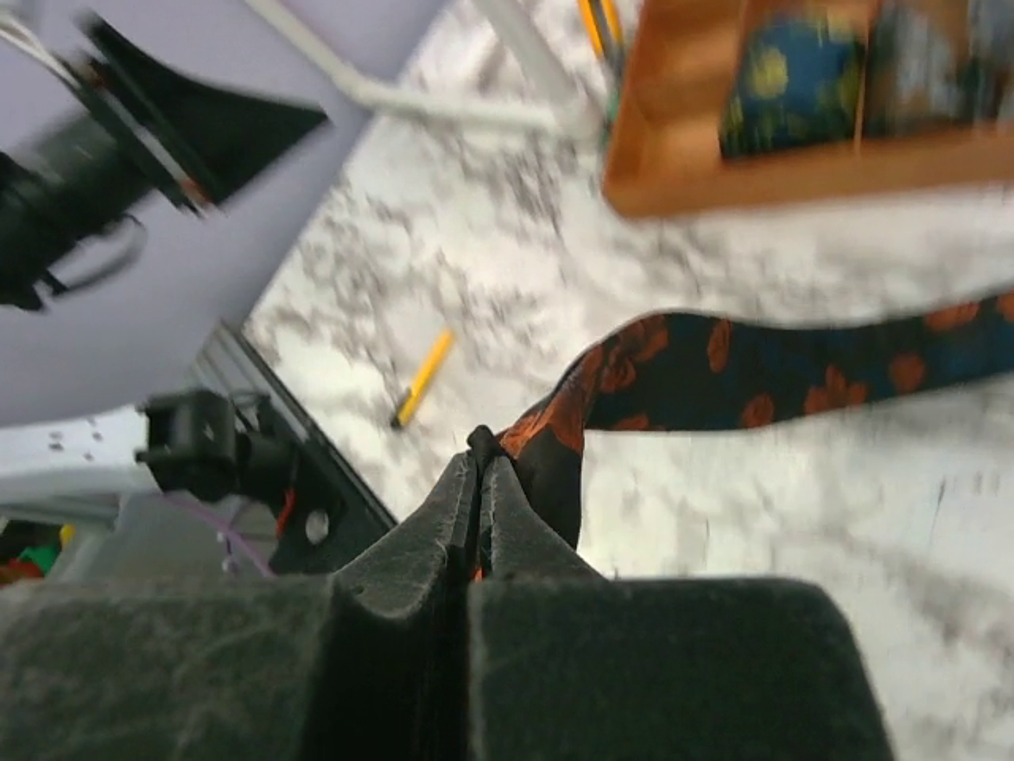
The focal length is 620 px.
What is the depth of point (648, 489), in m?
0.422
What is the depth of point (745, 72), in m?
0.377
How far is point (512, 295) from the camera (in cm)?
54.7
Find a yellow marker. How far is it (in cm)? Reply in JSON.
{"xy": [409, 400], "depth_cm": 56.6}
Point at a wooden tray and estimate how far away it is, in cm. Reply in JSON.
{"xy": [685, 32], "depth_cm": 51.2}
